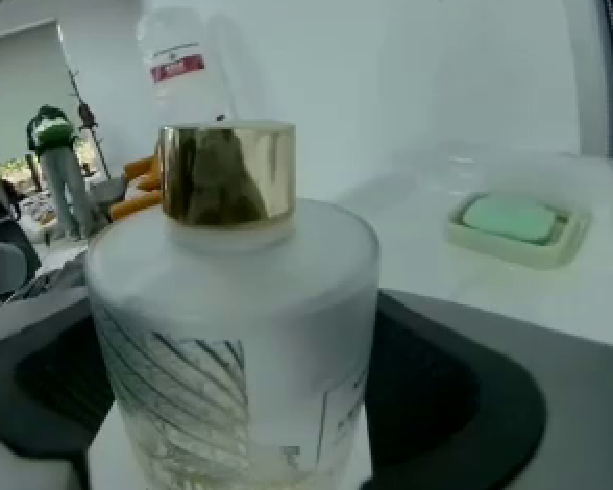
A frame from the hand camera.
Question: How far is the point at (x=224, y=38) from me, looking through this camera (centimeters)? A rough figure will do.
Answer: 92 centimeters.

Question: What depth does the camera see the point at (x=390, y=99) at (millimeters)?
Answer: 462 millimeters.

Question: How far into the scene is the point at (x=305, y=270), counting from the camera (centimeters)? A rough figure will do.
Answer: 8 centimeters.

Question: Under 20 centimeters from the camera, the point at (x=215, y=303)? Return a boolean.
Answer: True

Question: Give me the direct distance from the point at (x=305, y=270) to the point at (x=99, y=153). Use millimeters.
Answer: 4129 millimeters.

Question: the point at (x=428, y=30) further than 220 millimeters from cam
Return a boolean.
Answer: True

